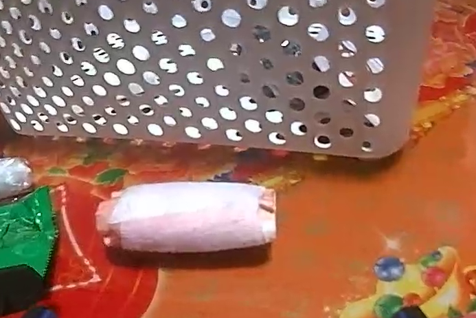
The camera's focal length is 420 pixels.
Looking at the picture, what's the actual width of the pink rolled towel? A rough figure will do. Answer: The pink rolled towel: about 3cm.
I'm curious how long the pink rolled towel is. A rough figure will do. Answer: It's 8cm long.
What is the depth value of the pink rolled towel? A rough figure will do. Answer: Roughly 17cm from the viewpoint.
